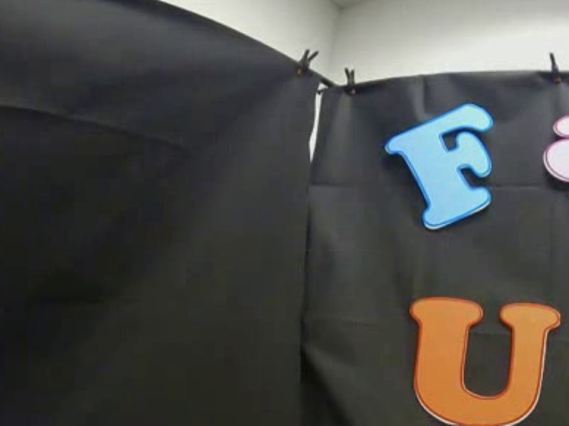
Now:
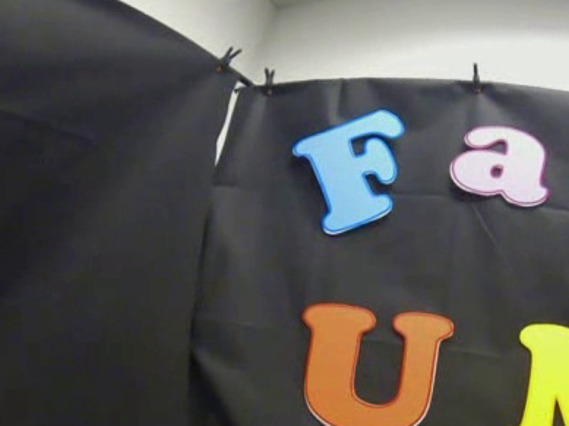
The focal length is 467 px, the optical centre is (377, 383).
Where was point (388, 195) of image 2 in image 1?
[485, 188]
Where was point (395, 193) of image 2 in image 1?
[492, 186]
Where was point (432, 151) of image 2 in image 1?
[523, 142]
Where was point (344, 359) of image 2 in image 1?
[453, 352]
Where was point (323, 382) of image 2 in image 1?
[433, 376]
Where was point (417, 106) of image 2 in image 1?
[502, 98]
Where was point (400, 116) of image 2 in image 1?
[487, 109]
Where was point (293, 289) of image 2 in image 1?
[399, 284]
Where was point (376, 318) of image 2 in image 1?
[483, 310]
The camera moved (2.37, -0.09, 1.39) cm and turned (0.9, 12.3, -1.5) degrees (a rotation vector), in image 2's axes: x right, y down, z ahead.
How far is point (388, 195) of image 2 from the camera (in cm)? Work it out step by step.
Match in image 1: (485, 188)
Lens distortion: too large to triangulate
Depth by eye ~ 93.8 cm
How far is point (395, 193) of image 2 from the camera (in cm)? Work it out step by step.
Match in image 1: (492, 186)
Lens distortion: too large to triangulate
Depth by eye ~ 93.6 cm
